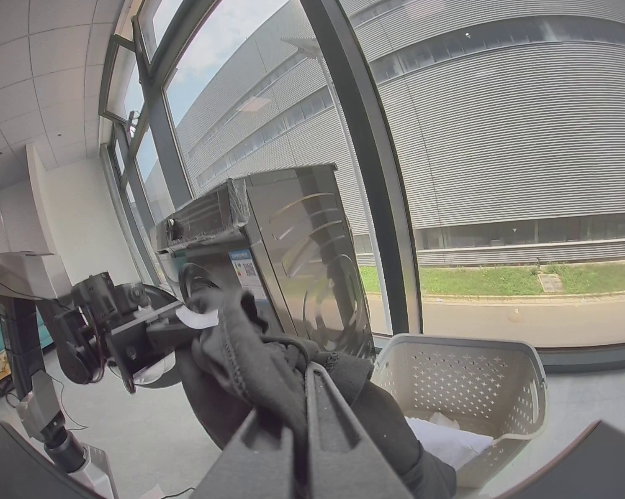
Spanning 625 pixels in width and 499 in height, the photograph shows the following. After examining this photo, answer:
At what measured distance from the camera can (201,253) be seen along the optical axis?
1.553 ft

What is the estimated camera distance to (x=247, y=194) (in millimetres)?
350

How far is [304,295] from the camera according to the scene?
44.1cm

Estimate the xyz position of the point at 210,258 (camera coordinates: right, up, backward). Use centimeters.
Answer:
(-22.7, -1.9, -45.6)

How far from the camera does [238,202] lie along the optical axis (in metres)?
0.34

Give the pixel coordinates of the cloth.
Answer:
(268, 366)

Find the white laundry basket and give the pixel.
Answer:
(477, 383)

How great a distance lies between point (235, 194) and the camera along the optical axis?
13.22 inches

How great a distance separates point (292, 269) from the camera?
1.371 ft

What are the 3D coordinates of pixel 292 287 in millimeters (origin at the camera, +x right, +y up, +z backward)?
(-38, -73, -413)

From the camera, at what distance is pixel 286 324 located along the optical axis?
15.74 inches

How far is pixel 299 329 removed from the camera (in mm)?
424
